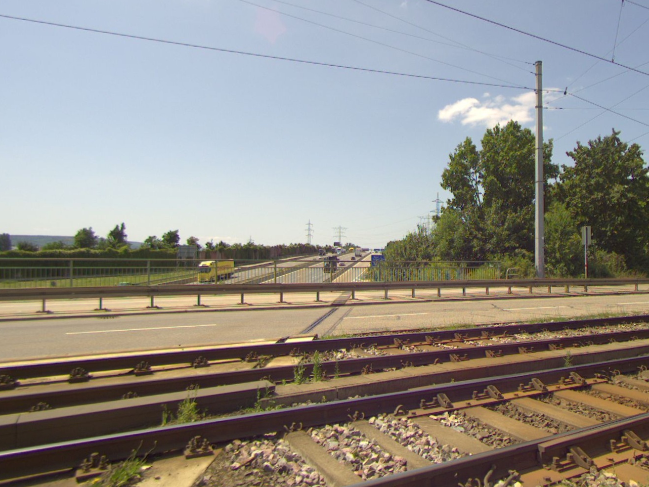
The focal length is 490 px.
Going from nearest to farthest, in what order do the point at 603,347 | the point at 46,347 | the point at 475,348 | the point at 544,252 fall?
the point at 603,347 → the point at 475,348 → the point at 46,347 → the point at 544,252

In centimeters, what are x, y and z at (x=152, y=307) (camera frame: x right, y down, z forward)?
(-505, 184, 1523)

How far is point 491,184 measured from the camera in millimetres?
31714

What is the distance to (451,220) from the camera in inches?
1202

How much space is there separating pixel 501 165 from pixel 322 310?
23.1m

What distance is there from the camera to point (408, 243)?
102 feet

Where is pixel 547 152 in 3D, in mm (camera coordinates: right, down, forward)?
(15094, -5966, 31431)

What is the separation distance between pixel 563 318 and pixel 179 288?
10.8 m

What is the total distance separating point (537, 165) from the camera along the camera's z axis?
27209mm

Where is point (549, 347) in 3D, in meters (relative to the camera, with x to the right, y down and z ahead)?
(3.56, 1.59, 7.32)

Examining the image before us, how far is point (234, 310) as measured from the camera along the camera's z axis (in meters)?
15.2

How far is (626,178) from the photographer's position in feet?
115

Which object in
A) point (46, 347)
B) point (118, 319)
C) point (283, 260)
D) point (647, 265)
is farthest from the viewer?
point (647, 265)

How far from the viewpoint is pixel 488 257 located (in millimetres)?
27422

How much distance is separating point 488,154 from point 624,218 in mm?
10726

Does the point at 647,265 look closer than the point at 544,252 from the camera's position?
No

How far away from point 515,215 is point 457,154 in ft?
20.1

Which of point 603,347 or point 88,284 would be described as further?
point 88,284

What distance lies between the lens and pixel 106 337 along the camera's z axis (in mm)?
9863

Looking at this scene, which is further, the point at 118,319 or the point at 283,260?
the point at 283,260

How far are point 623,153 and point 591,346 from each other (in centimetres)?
3235

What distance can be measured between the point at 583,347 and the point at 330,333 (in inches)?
190

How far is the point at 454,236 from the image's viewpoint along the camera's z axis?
1174 inches
